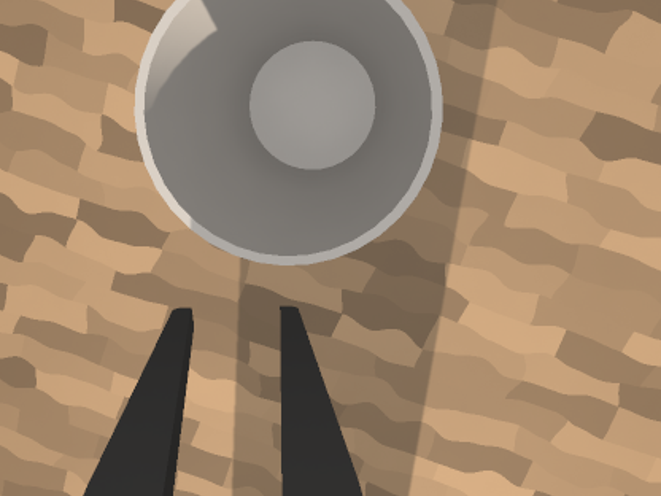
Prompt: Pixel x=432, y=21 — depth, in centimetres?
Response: Approx. 28.4 cm

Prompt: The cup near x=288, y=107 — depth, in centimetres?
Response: Approx. 29.2 cm

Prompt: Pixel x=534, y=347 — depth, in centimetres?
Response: Approx. 31.8 cm

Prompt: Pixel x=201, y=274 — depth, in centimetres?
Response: Approx. 31.7 cm

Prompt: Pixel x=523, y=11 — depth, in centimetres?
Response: Approx. 28.2 cm

